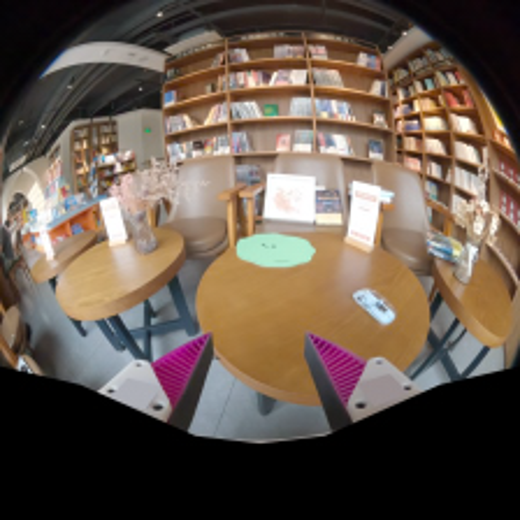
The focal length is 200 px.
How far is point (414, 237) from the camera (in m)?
0.939
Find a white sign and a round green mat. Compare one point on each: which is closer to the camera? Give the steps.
White sign: at (291, 200), depth: about 116.5 cm
Round green mat: at (275, 249), depth: about 64.2 cm
Comparison: 64.2 < 116.5
Answer: round green mat
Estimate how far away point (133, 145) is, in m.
4.613
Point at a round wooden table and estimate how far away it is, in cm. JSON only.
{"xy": [279, 314], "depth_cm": 39.8}
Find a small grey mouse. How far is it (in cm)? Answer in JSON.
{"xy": [374, 305], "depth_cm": 37.8}
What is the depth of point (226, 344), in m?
0.335
